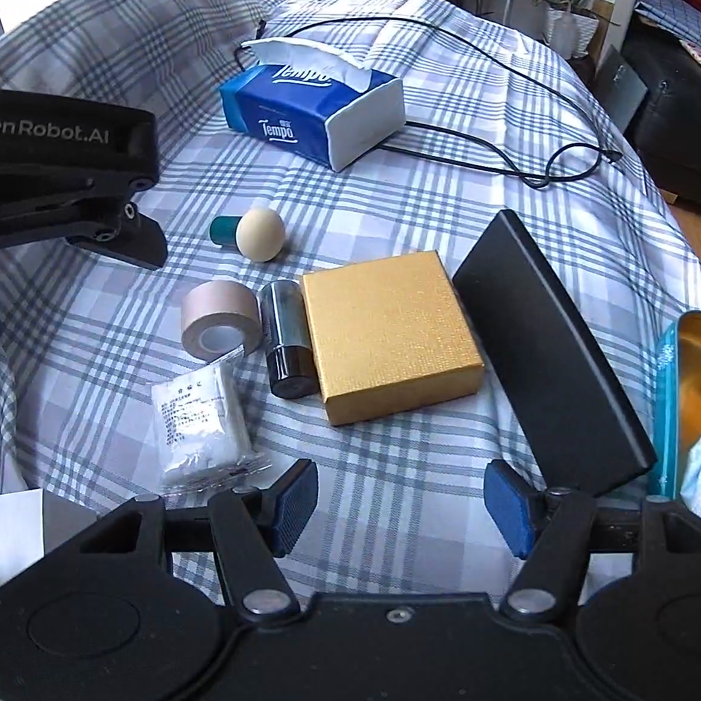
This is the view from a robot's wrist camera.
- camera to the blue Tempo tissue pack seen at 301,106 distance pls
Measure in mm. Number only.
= 327
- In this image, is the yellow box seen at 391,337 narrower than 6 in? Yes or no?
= yes
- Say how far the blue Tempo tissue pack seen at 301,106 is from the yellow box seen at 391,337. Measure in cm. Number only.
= 23.4
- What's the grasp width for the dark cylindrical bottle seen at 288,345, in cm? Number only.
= 2.7
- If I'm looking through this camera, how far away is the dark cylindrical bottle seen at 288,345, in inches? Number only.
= 9.7
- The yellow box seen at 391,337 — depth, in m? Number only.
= 0.239
